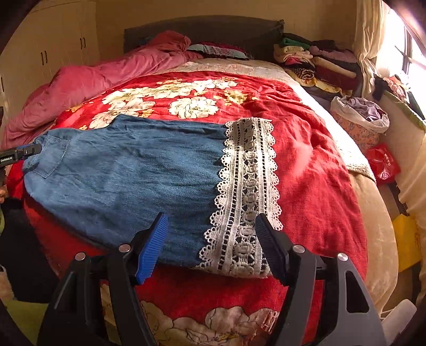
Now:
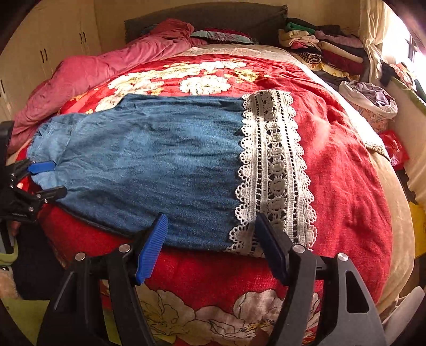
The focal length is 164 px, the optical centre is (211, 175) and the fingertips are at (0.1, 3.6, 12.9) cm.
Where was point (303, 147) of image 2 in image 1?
[279, 176]
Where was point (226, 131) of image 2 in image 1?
[207, 160]
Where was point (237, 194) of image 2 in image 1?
[211, 220]
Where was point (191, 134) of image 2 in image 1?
[174, 163]
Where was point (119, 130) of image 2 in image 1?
[110, 153]
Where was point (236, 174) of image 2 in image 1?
[212, 203]
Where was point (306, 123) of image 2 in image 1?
[286, 150]
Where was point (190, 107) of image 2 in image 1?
[176, 133]
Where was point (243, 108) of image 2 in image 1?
[225, 137]
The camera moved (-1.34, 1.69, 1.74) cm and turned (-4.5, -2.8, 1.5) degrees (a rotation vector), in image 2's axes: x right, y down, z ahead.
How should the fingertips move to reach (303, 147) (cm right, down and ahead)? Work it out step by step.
Match in image 1: (279, 176)
Lens distortion: too large to triangulate
Depth by eye ~ 16.7 cm
Right of the camera ~ 10.7 cm
Down from the camera ~ -3.3 cm
From the fingertips = (right, down, depth) - fingertips = (10.7, -3.3, 16.7) - (0.1, 3.6, 12.9) = (10.6, -6.9, 3.8) cm
Would the fingertips close on that exact spot? no
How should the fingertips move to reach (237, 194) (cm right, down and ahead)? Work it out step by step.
Match in image 1: (211, 220)
Lens distortion: small
Without the rotation = (211, 220) rotated by (4.5, 2.8, -1.5) degrees = (220, 206)
Disparity in x = 220 - 237 = -17 px
Pixels from centre = 220 - 211 = 9 px
Depth = (focal length * move right - pixels from centre * move ahead) / disparity = (164 * (-1.34) - 9 * 1.74) / (-17) = (-219.76 - 15.66) / (-17) = -235.42 / (-17) = 13.8 cm
Right of the camera = (x - centre x) * depth / focal length = (237 - 211) * 13.8 / 164 = 2.2 cm
Down from the camera = (y - centre y) * depth / focal length = (194 - 175) * 13.8 / 164 = 1.6 cm
From the fingertips = (right, down, depth) - fingertips = (2.2, 1.6, 13.8) - (0.1, 3.6, 12.9) = (2.1, -2.0, 0.9) cm
Would the fingertips close on that exact spot? maybe
